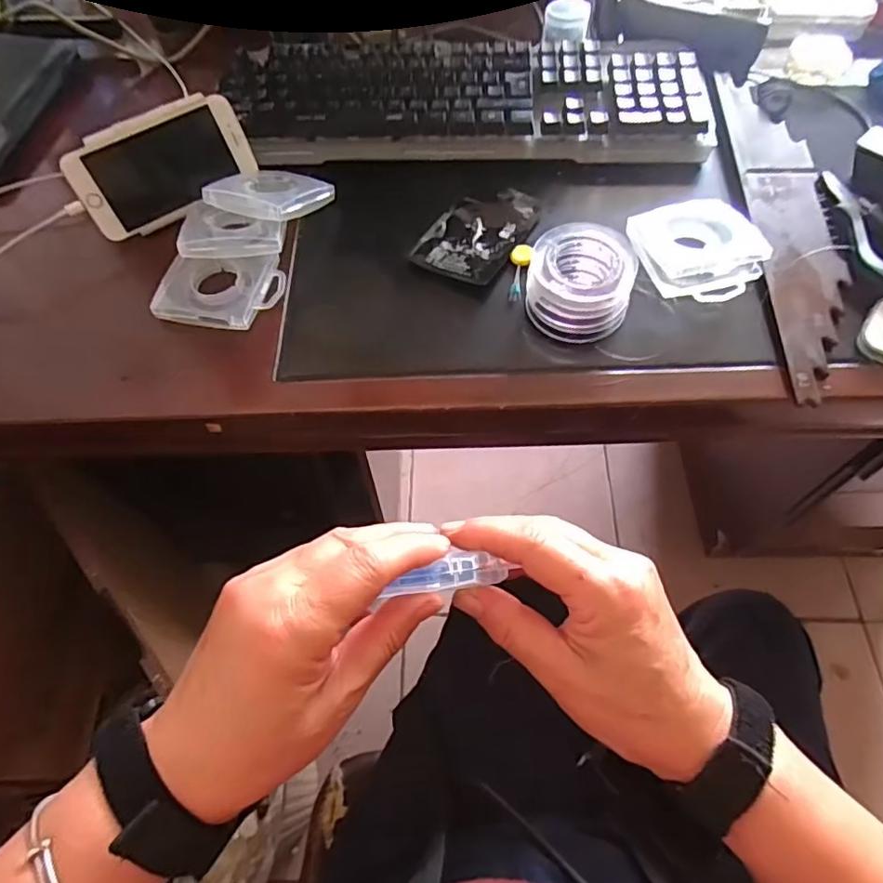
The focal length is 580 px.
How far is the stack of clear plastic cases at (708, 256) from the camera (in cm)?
42.5
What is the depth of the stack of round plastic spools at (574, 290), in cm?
40.5
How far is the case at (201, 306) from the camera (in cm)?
43.8
